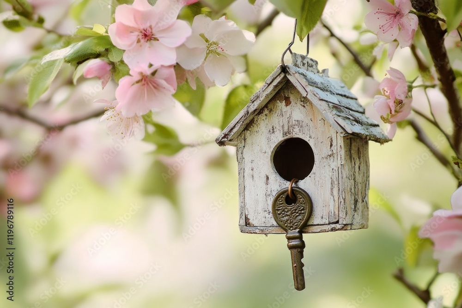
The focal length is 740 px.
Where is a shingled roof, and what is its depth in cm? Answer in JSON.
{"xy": [317, 94], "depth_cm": 46.6}
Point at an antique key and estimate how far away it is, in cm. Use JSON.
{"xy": [294, 225], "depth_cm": 47.4}
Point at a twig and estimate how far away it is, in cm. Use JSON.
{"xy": [350, 51], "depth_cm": 57.0}
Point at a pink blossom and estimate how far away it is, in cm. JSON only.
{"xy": [215, 48], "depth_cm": 46.8}
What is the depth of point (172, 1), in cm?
44.9
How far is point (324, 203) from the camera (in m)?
0.470
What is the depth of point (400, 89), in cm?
49.4
